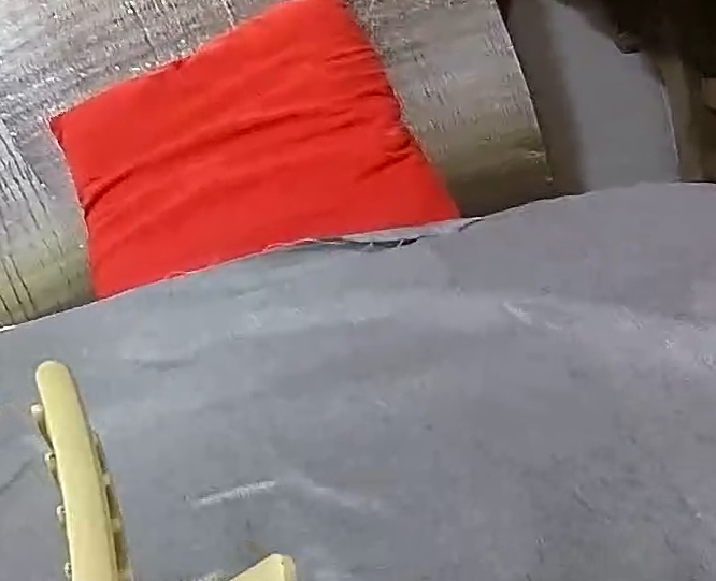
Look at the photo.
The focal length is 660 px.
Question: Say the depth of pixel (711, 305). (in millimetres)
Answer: 319 millimetres

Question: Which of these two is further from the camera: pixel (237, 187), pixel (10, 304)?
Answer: pixel (10, 304)

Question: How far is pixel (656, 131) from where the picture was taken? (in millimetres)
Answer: 920 millimetres

